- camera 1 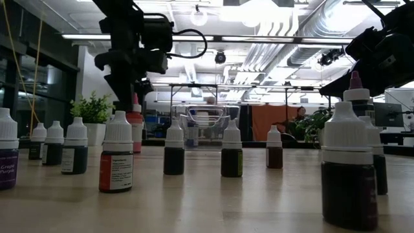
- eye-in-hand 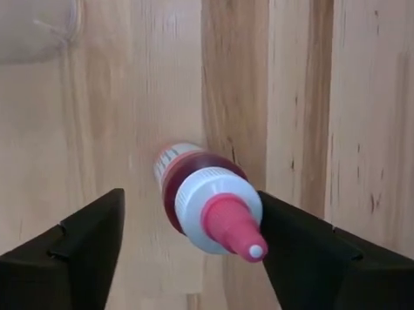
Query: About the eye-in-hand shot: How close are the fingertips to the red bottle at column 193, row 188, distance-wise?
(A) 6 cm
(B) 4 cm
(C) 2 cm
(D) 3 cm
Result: C
